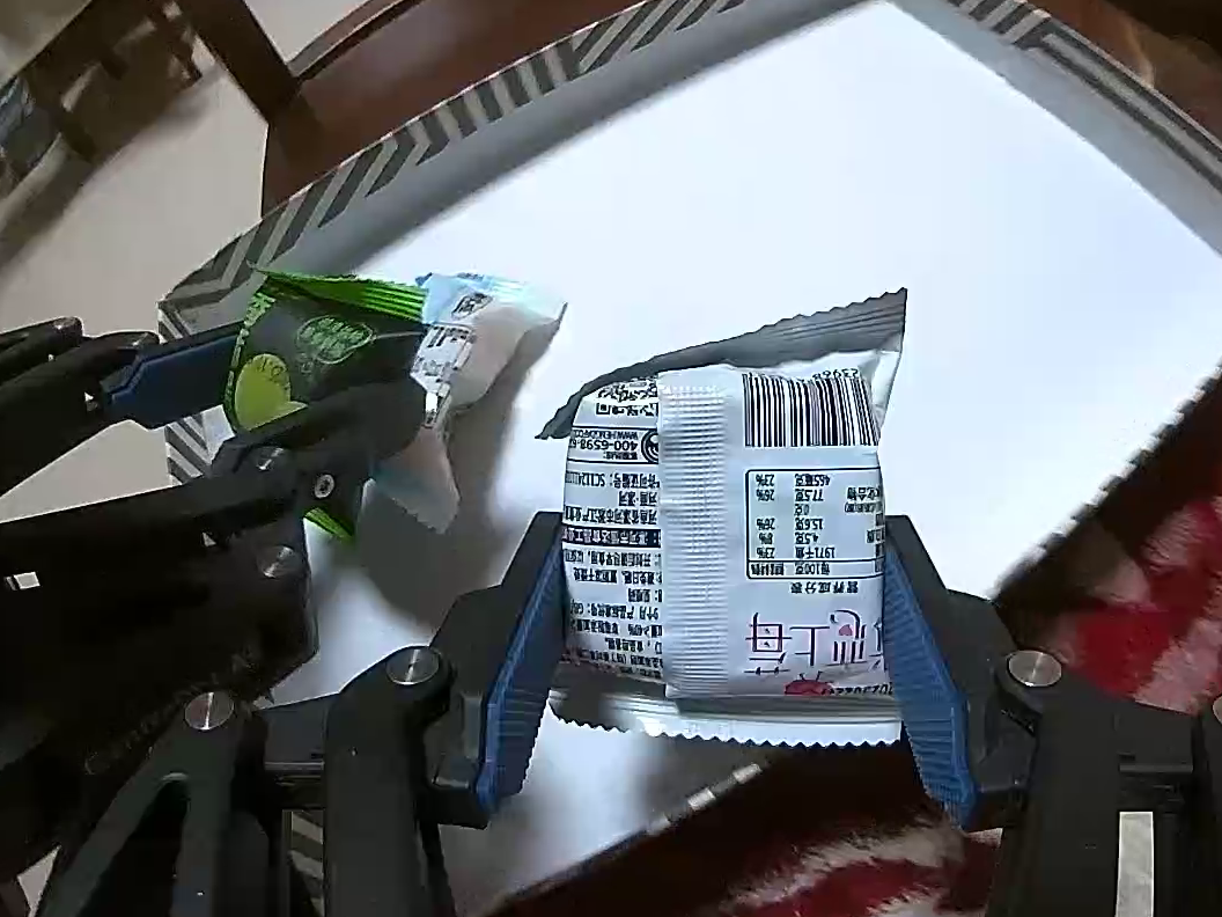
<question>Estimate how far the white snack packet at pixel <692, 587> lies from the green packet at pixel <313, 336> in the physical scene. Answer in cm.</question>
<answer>9.9 cm.</answer>
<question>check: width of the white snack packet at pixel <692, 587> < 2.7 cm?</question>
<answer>No.</answer>
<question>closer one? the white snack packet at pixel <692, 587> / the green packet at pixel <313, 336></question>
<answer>The white snack packet.</answer>
